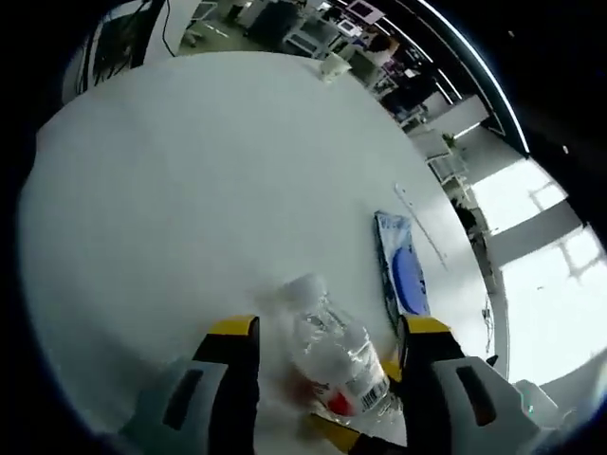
Operator: how far away is the thin white stick located at (419, 219) from the camera in this shot
Robot: Around 0.436m.
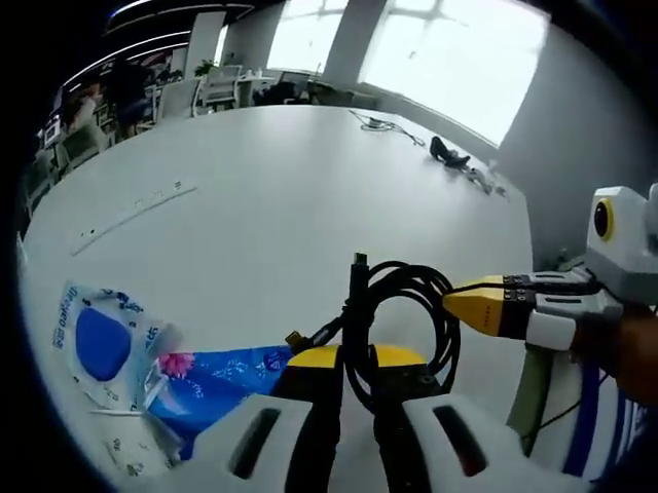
Operator: how far away is the tabletop located at (278, 185) from the camera in this shot
Robot: Around 0.347m.
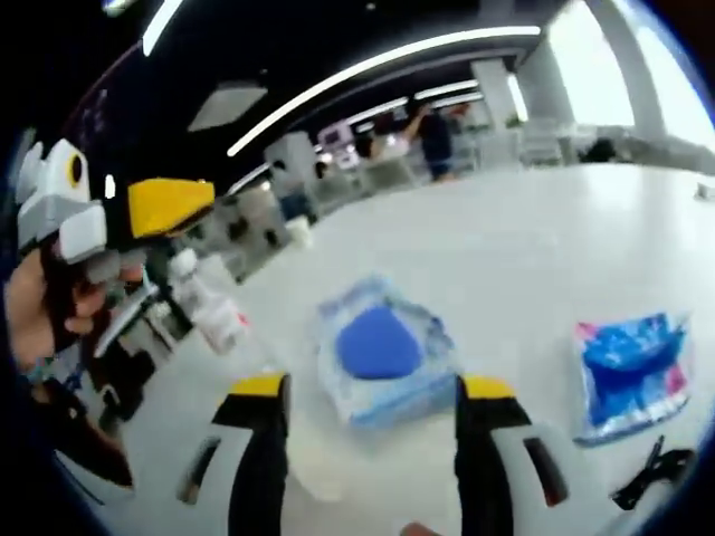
Operator: how far away is pixel (248, 283) from the camera in this shot
Robot: Around 0.613m.
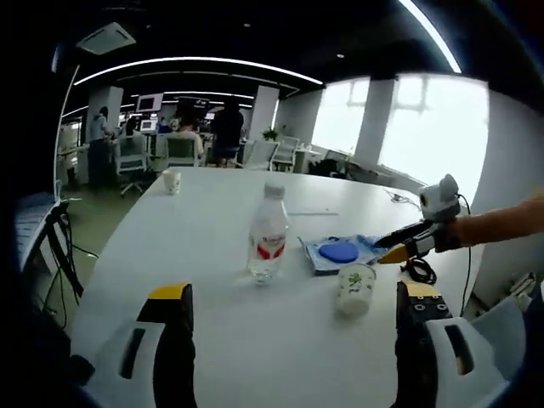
Operator: how far away is the red-and-white label located at (269, 248) from the camera in this shot
Robot: Around 0.265m.
